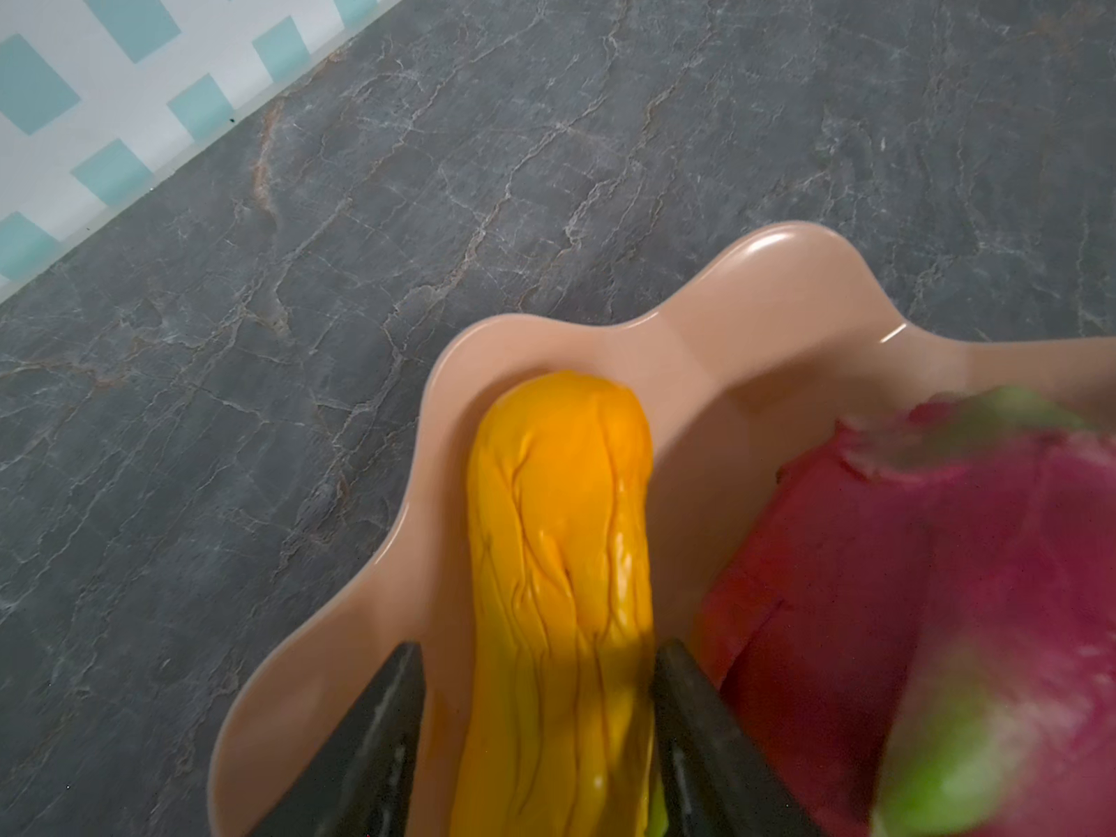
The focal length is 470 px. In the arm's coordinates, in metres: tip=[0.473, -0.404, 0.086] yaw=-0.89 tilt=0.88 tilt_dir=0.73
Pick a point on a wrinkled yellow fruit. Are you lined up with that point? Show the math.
Wrinkled yellow fruit: at (556, 757)
Going straight down, the gripper lands at: (532, 671)
Error right in the image ≈ 0.005 m
Error up in the image ≈ -0.014 m
Image right, in the arm's axes = (cos(yaw), sin(yaw)) = (cos(-0.89), sin(-0.89)) = (0.629, -0.777)
Image up, in the arm's axes = (-sin(yaw), cos(yaw)) = (0.777, 0.629)
Move = error right · image right + error up · image up = 0.005 · (0.629, -0.777) + (-0.014) · (0.777, 0.629) = (-0.008, -0.013) m
Goal = tip + move = (0.473, -0.404) + (-0.008, -0.013) = (0.465, -0.417) m
Length of the move = √((-0.008)² + (-0.013)²) = 0.015 m
Lined up (within 0.02 m)? 0.015 < 0.02, so yes
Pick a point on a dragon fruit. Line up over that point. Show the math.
Dragon fruit: at (946, 632)
Going straight down, the gripper lands at: (532, 671)
Error right in the image ≈ 0.072 m
Error up in the image ≈ 0.008 m
Image right, in the arm's axes = (cos(yaw), sin(yaw)) = (cos(-0.89), sin(-0.89)) = (0.629, -0.777)
Image up, in the arm's axes = (-sin(yaw), cos(yaw)) = (0.777, 0.629)
Move = error right · image right + error up · image up = 0.072 · (0.629, -0.777) + 0.008 · (0.777, 0.629) = (0.052, -0.051) m
Goal = tip + move = (0.473, -0.404) + (0.052, -0.051) = (0.525, -0.455) m
Length of the move = √(0.052² + (-0.051)²) = 0.073 m
Already lined up (within 0.02 m)? 0.073 ≥ 0.02, so no
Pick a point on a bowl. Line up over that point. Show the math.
Bowl: at (779, 344)
Going straight down, the gripper lands at: (532, 671)
Error right in the image ≈ 0.078 m
Error up in the image ≈ 0.085 m
Image right, in the arm's axes = (cos(yaw), sin(yaw)) = (cos(-0.89), sin(-0.89)) = (0.629, -0.777)
Image up, in the arm's axes = (-sin(yaw), cos(yaw)) = (0.777, 0.629)
Move = error right · image right + error up · image up = 0.078 · (0.629, -0.777) + 0.085 · (0.777, 0.629) = (0.115, -0.007) m
Goal = tip + move = (0.473, -0.404) + (0.115, -0.007) = (0.588, -0.411) m
Length of the move = √(0.115² + (-0.007)²) = 0.115 m
Already lined up (within 0.02 m)? 0.115 ≥ 0.02, so no
